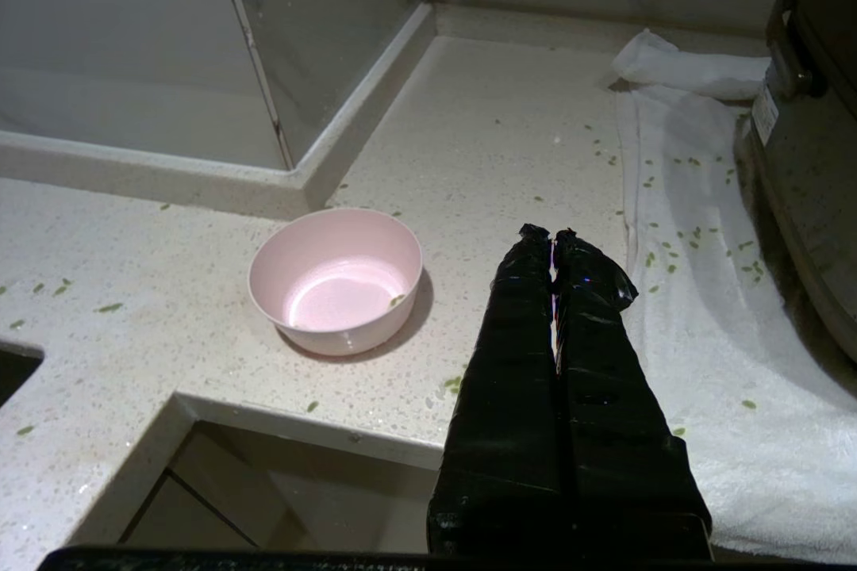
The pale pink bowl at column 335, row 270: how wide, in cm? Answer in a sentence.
The pale pink bowl at column 335, row 270 measures 11.7 cm across.
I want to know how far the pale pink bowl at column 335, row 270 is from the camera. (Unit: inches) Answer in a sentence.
The depth of the pale pink bowl at column 335, row 270 is 16.4 in.
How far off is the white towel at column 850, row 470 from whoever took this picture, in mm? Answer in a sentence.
The camera sees the white towel at column 850, row 470 at a depth of 329 mm.
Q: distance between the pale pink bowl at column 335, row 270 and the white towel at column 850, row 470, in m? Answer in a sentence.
The real-world distance between the pale pink bowl at column 335, row 270 and the white towel at column 850, row 470 is approximately 0.387 m.
